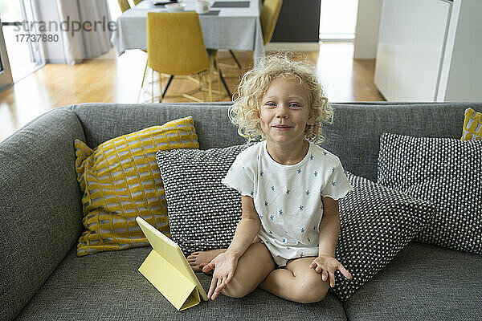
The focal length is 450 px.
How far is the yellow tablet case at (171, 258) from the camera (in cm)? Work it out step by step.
Edges: (135, 220), (206, 296)
Actual span: about 29.0 cm
Span in the image = sqrt((206 - 135)^2 + (296 - 220)^2) = 104 px
Depth = focal length * actual span / span in the image = 450 * 29.0 / 104 = 125.5 cm
